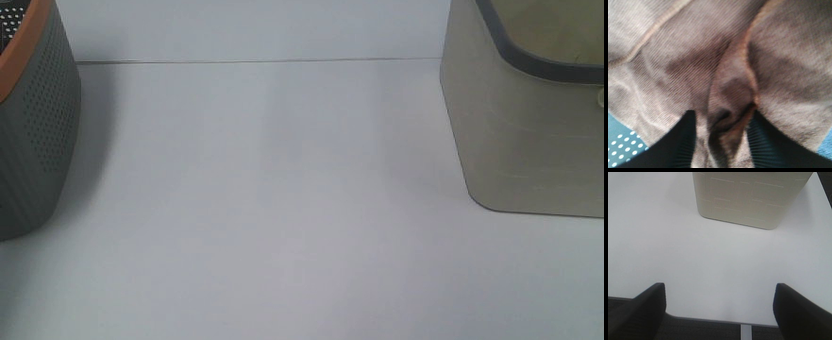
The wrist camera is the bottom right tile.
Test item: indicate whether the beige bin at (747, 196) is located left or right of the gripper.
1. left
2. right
2
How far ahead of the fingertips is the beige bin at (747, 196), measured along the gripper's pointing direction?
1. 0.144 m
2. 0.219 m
2
